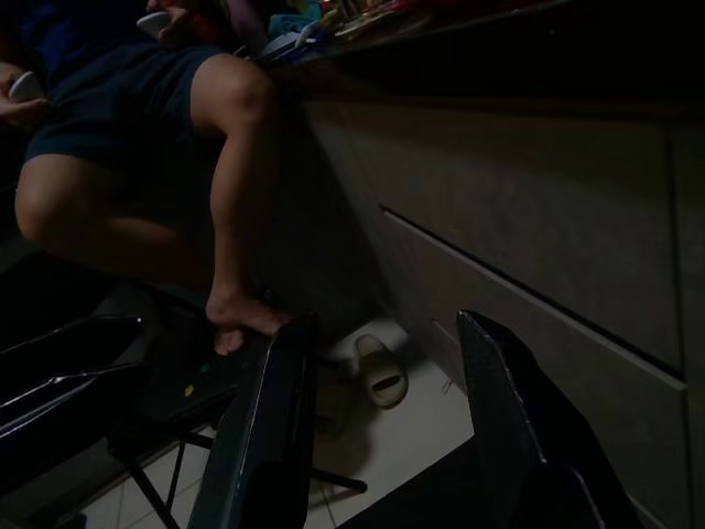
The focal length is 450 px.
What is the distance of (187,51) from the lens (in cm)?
88.6

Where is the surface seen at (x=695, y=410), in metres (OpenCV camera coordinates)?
(0.218, 0.101, 0.276)

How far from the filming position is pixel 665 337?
0.263 meters

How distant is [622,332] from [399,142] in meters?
0.273

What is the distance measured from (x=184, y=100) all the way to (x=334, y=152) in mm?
343

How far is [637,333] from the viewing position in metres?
0.285

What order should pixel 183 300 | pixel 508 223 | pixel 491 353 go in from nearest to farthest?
pixel 491 353 < pixel 508 223 < pixel 183 300

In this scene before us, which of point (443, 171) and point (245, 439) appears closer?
point (245, 439)

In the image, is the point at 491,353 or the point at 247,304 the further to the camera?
the point at 247,304

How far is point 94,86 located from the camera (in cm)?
91.5

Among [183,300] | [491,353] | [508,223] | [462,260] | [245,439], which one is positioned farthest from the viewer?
[183,300]

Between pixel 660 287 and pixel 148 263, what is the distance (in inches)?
33.50

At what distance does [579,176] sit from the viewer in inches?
9.91

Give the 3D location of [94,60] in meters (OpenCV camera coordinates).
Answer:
(-0.529, -0.394, 0.931)

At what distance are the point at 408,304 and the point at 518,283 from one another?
54.4 cm

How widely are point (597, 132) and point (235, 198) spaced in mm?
683

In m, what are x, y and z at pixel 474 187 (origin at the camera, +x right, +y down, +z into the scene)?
(0.105, -0.052, 0.373)

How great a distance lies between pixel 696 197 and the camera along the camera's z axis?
0.194 meters

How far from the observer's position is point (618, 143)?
0.705ft

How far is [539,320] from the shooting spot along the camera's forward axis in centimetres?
39.9

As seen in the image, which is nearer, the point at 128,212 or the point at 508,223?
the point at 508,223

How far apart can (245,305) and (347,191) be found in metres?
0.311

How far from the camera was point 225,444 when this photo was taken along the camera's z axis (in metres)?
0.067
